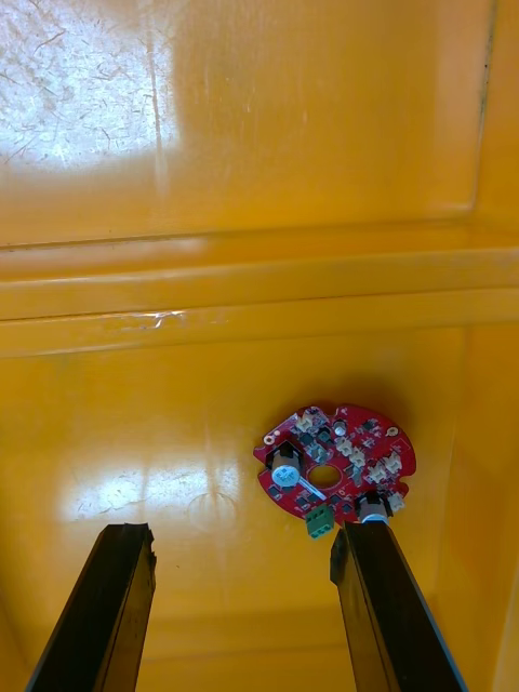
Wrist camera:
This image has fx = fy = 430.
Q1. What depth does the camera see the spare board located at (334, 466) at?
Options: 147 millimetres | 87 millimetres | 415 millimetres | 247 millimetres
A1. 247 millimetres

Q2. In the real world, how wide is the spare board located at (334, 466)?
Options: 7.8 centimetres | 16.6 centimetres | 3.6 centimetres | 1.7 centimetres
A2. 1.7 centimetres

